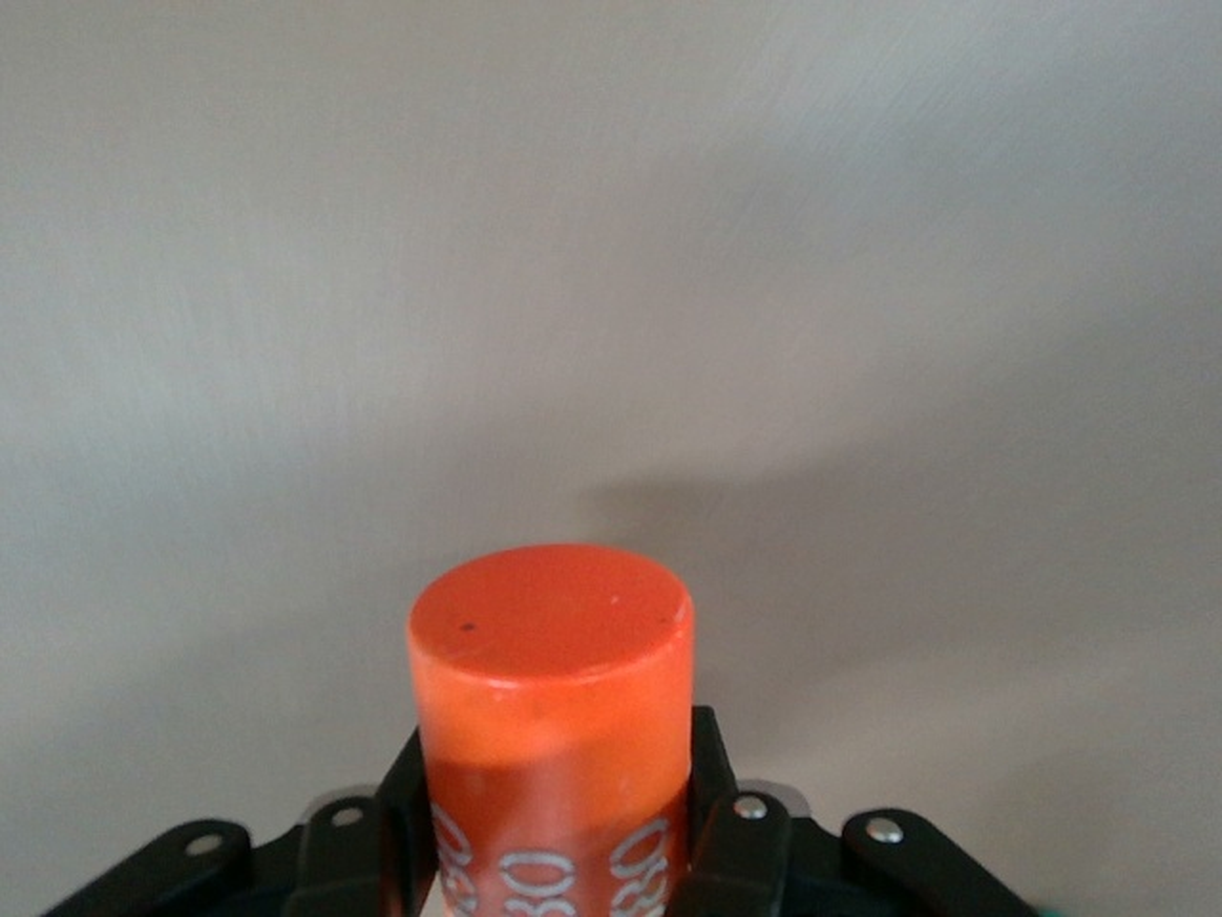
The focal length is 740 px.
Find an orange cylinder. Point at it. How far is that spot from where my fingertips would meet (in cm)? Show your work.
Where the fingertips would meet: pixel (570, 746), depth ~ 16.4 cm
Orange cylinder: pixel (548, 650), depth ~ 10.6 cm
Ahead = object depth - fingertip depth = 10.6 - 16.4 = -5.8 cm
Right of the fingertips ~ 0.1 cm
Down from the fingertips ~ -3.6 cm
Total distance = sqrt(ahead**2 + right**2 + down**2) = sqrt((-5.8)**2 + 0.1**2 + (-3.6)**2) = 6.8 cm
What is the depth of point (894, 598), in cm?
18.0
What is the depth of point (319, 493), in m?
0.171
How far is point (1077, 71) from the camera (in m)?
0.152
